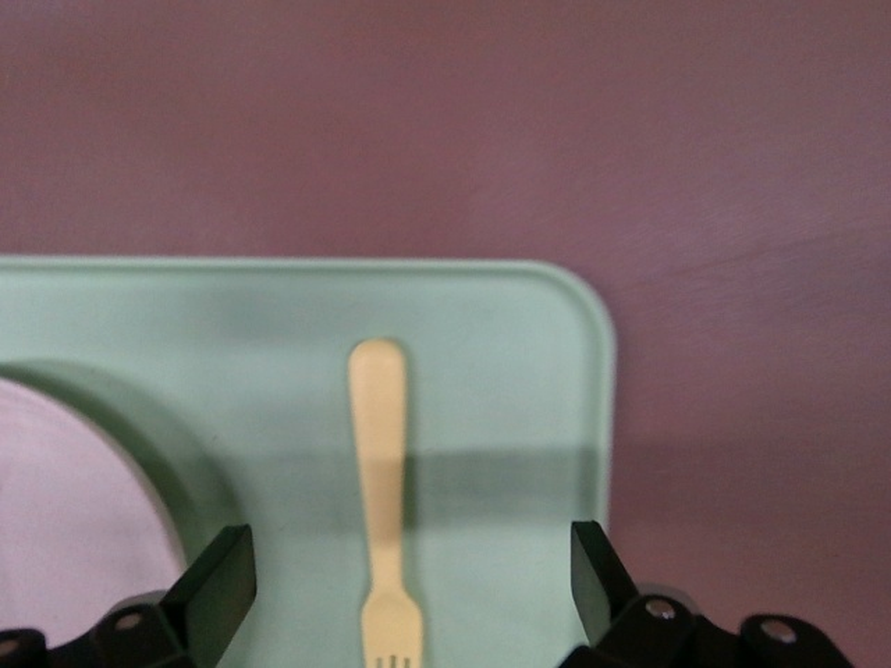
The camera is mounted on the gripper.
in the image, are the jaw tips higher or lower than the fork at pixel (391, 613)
higher
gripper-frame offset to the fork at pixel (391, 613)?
left: 1.3cm, then down: 6.4cm, then forward: 5.6cm
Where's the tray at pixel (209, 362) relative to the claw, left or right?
left
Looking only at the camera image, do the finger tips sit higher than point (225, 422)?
no
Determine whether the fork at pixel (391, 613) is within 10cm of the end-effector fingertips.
yes
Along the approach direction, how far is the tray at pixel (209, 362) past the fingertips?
6.6cm
